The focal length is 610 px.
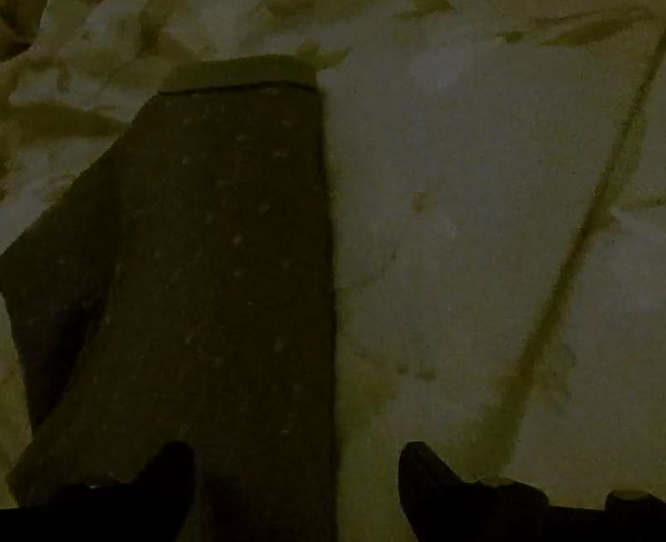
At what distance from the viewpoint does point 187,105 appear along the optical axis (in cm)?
22.4

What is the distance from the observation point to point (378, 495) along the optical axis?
0.528ft

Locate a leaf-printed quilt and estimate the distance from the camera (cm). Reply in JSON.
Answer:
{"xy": [568, 182], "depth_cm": 16.2}

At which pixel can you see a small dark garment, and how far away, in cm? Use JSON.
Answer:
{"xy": [230, 281], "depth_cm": 19.3}

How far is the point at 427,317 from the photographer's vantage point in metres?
0.17

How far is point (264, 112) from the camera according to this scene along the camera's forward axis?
216mm

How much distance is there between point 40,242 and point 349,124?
0.14 meters

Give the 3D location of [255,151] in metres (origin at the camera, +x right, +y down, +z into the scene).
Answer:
(-0.026, -0.042, 0.210)

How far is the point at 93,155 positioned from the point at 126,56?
59 mm

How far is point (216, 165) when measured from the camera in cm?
21.0

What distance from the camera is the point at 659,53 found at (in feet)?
0.55

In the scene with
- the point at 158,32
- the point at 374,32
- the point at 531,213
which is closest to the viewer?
the point at 531,213

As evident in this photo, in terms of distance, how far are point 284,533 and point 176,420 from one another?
0.05m

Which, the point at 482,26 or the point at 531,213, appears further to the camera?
the point at 482,26

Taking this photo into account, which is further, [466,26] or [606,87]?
[466,26]

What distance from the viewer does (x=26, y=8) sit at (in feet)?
1.33

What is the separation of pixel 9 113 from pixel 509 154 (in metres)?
0.41

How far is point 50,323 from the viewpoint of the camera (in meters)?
0.24

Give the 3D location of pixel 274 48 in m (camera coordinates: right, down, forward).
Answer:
(-0.024, -0.097, 0.256)
